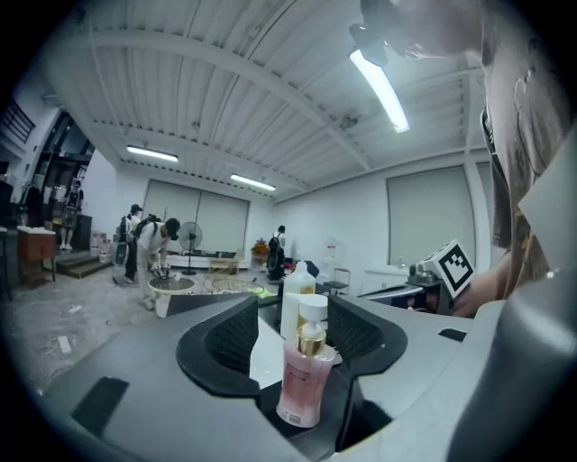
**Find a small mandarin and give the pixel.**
no small mandarin in view

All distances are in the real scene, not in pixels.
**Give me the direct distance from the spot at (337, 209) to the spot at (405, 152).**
2.03 meters

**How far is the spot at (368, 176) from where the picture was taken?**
2.91 meters

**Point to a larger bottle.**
(295, 289)

